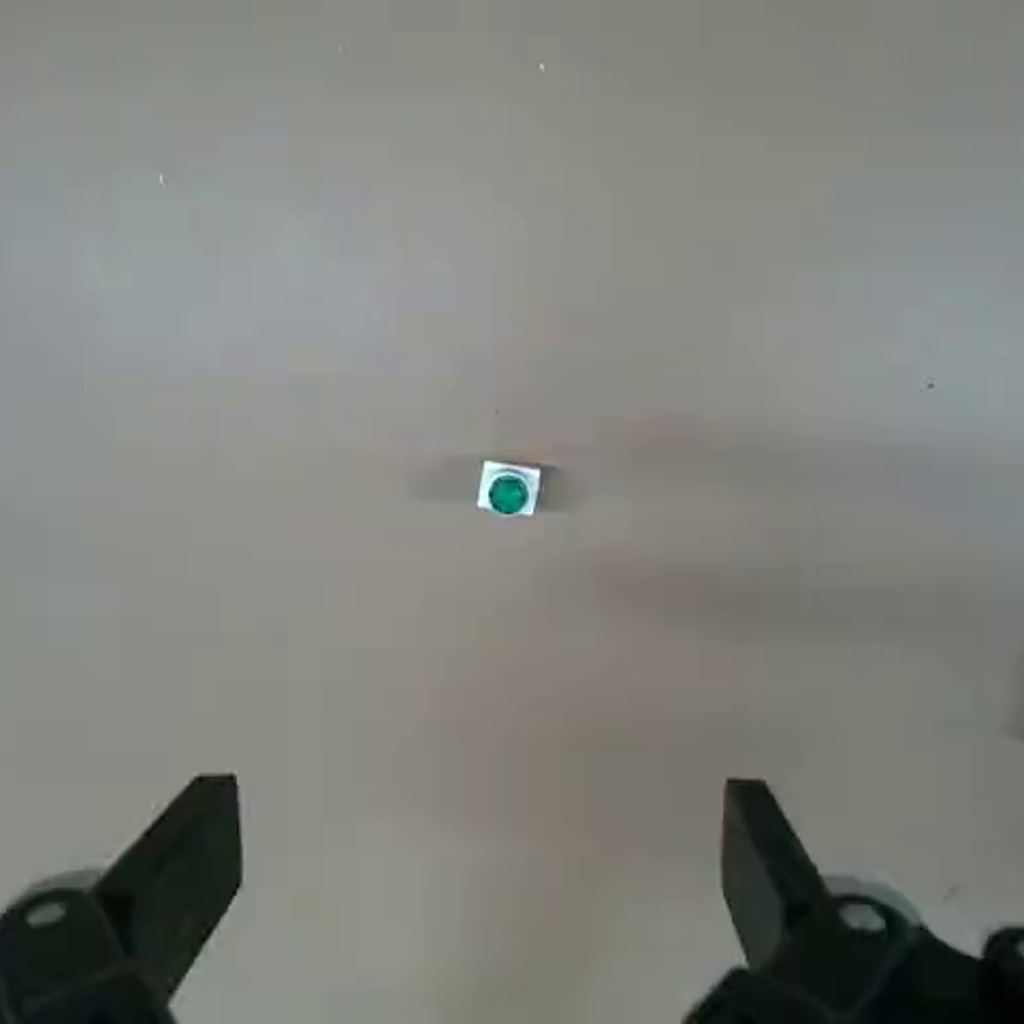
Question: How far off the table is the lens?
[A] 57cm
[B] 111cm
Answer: [A] 57cm

